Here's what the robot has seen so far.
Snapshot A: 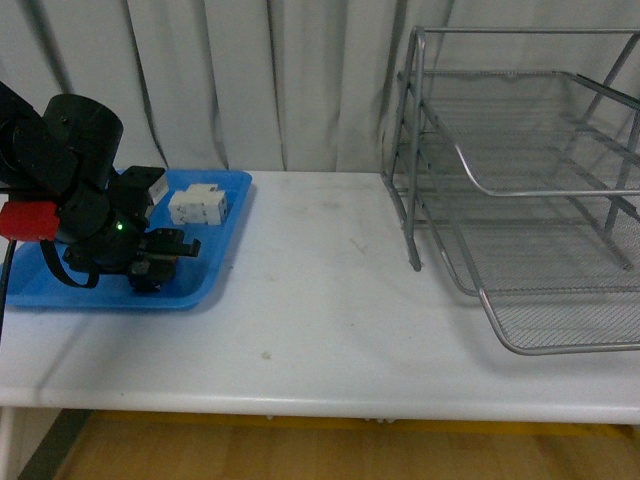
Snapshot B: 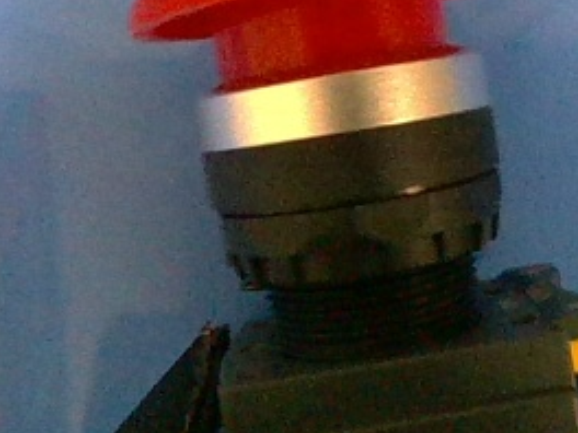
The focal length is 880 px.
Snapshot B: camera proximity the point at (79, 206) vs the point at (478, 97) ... The point at (478, 97).
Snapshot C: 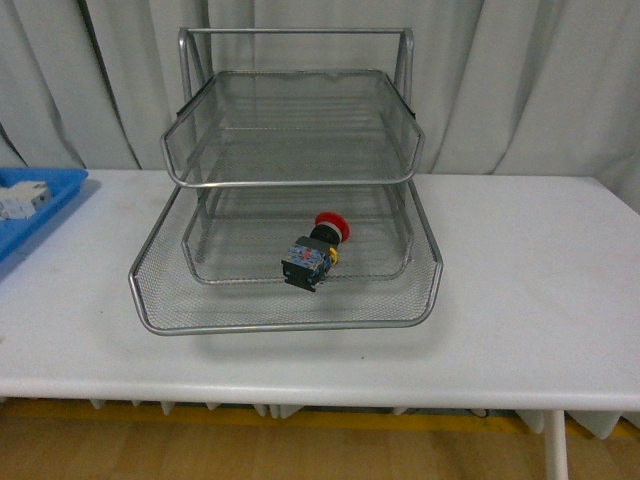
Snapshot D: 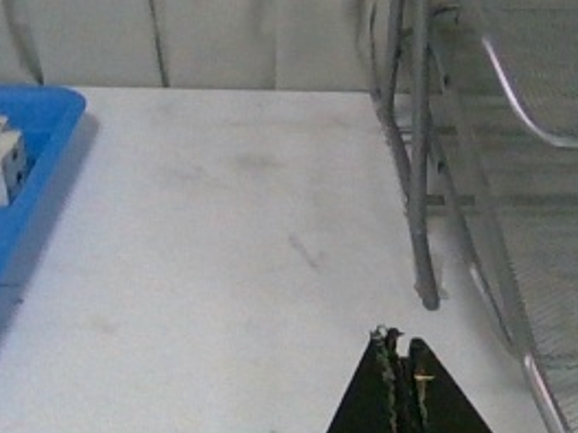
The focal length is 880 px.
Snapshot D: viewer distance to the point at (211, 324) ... 50.2 centimeters.
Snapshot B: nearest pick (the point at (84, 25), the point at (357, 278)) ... The point at (357, 278).
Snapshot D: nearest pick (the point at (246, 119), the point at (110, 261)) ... The point at (110, 261).
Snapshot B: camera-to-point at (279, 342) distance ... 8.6 centimeters.
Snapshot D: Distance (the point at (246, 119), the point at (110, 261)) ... 20.6 centimeters.
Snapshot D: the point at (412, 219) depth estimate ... 53.5 centimeters.
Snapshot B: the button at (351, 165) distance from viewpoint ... 7.8 centimeters.
